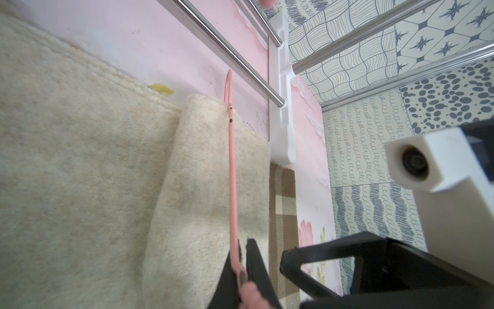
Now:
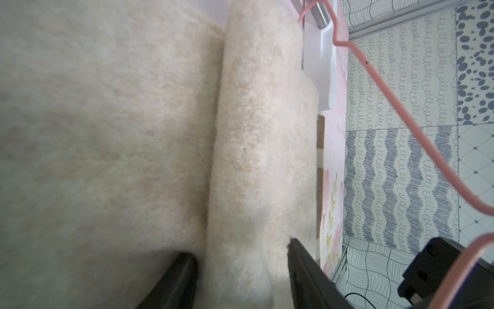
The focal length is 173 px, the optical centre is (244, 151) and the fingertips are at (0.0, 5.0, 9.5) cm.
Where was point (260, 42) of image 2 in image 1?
[194, 120]
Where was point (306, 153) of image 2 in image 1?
[252, 190]
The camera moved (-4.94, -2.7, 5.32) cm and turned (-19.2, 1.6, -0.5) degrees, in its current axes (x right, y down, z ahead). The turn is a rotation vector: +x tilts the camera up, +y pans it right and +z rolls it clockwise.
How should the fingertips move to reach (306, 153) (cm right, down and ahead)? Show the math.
In image 1: (252, 190)
Lens distortion: small
Corrected for the turn = (252, 190) rotated by (19.2, -1.6, 0.5) degrees = (247, 131)
Parallax in x = 247 - 306 = -59 px
Pixels from centre = 247 - 244 = 3 px
Depth = (focal length * move right - pixels from centre * move ahead) / parallax = (173 * (-4.94) - 3 * 5.32) / (-59) = (-854.62 - 15.96) / (-59) = -870.58 / (-59) = 14.8 cm
Right of the camera = (x - centre x) * depth / focal length = (306 - 244) * 14.8 / 173 = 5.3 cm
Down from the camera = (y - centre y) * depth / focal length = (153 - 151) * 14.8 / 173 = 0.2 cm
Offset = (right, down, depth) - fingertips = (5.3, 0.2, 14.8) - (0.0, 5.0, 9.5) = (5.3, -4.8, 5.3) cm
Between the fingers? no
